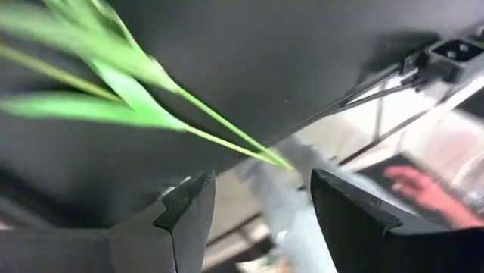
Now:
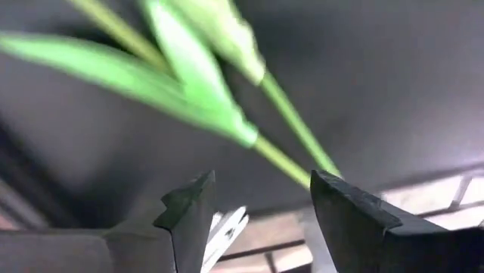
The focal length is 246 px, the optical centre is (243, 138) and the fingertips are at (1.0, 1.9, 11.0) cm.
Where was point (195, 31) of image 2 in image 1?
[123, 71]
